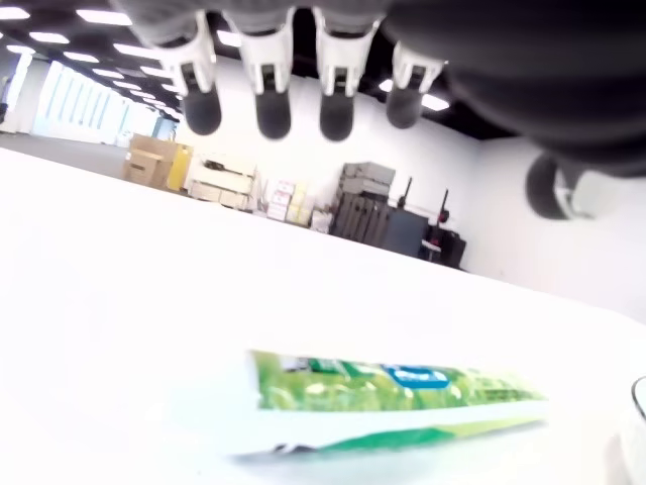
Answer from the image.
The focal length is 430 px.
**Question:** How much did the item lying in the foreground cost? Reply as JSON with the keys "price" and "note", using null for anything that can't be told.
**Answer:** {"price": null, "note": "The price can't be told from the photo."}

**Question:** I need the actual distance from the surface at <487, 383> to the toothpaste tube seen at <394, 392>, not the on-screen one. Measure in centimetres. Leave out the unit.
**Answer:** 4

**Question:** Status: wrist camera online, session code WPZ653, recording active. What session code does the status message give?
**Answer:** WPZ653

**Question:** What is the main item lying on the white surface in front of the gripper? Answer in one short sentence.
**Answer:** A green and white tube is lying on the white surface.

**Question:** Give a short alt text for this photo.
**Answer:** Robot hand above a tube on a white table

